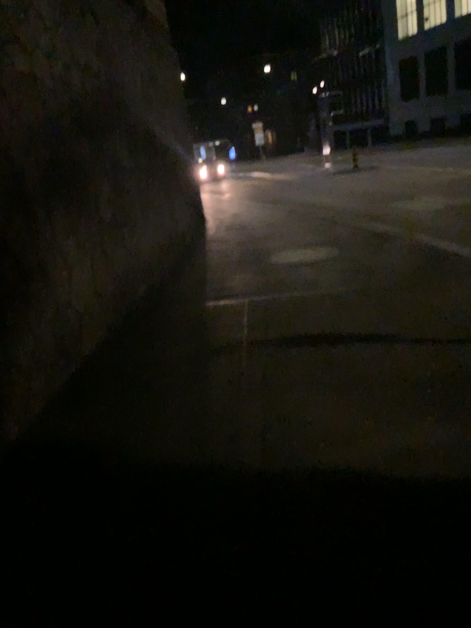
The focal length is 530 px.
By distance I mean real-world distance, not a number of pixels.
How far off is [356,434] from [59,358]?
7.31ft

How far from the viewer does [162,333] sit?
4555 mm

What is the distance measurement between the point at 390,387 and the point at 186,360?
1.51 meters

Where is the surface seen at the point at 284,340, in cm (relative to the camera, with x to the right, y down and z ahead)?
(40, 27, 417)

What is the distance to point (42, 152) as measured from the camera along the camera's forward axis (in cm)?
403

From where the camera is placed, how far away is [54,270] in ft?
13.0

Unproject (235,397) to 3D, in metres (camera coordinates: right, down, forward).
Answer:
(0.01, 0.56, 3.27)

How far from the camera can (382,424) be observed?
2789 mm

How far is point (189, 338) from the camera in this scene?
14.4ft

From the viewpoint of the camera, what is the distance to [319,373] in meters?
3.51

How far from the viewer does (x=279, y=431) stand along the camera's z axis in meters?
2.83

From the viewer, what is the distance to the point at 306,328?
4395 mm

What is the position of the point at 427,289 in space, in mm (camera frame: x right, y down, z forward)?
(1722, -158, 4711)

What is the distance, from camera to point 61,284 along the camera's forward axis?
4086 mm
